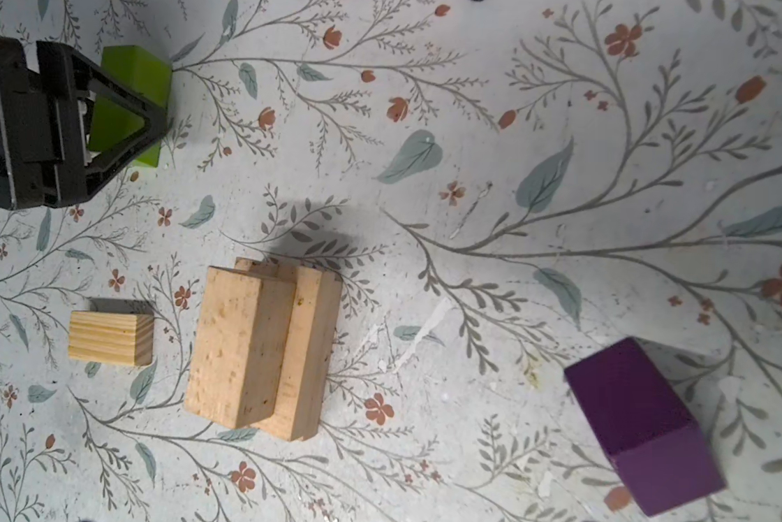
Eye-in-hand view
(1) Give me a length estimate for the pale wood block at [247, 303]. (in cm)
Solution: 6.0 centimetres.
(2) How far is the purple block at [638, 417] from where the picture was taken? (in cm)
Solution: 16.2 centimetres.
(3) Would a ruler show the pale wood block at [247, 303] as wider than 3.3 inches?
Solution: No.
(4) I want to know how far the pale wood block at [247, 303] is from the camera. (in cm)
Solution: 19.3 centimetres.
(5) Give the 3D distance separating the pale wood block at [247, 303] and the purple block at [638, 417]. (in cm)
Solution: 14.9 centimetres.
